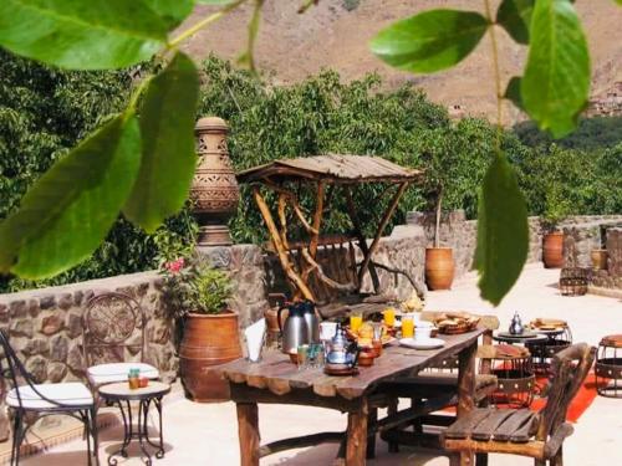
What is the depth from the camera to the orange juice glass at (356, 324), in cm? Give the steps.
Edge pixels: (356, 315), (356, 333)
Physical size parallel to the image plane ≈ 9.2 cm
Apparent size = 333 - 315 = 18 px
Focal length ≈ 1000 px
Depth = focal length × physical size / apparent size = 1000 × 9.2 / 18 = 511.1 cm
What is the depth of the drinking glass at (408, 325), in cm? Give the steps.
Edge pixels: (407, 313), (405, 338)
Physical size parallel to the image plane ≈ 11.8 cm
Apparent size = √((407 - 405)² + (338 - 313)²) = 25 px
Depth = focal length × physical size / apparent size = 1000 × 11.8 / 25 = 472.0 cm
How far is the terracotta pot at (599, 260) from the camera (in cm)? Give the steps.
Edge pixels: (599, 249), (599, 269)
Physical size parallel to the image plane ≈ 29.0 cm
Apparent size = 269 - 249 = 20 px
Depth = focal length × physical size / apparent size = 1000 × 29.0 / 20 = 1450.0 cm
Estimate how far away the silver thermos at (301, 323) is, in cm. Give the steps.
Edge pixels: (296, 301), (296, 352)
Physical size parallel to the image plane ≈ 23.7 cm
Apparent size = 352 - 301 = 51 px
Depth = focal length × physical size / apparent size = 1000 × 23.7 / 51 = 464.7 cm
